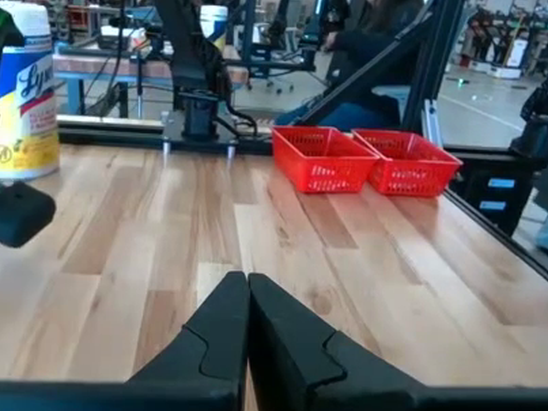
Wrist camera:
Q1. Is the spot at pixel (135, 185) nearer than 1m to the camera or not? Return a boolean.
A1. true

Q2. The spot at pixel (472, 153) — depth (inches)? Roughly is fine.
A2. 34in

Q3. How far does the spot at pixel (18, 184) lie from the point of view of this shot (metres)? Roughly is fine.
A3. 0.35m

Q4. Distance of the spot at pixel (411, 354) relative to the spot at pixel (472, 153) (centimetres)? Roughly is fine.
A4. 61cm

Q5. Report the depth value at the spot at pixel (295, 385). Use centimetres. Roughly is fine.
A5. 7cm

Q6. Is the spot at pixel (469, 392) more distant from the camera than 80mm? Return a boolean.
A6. false

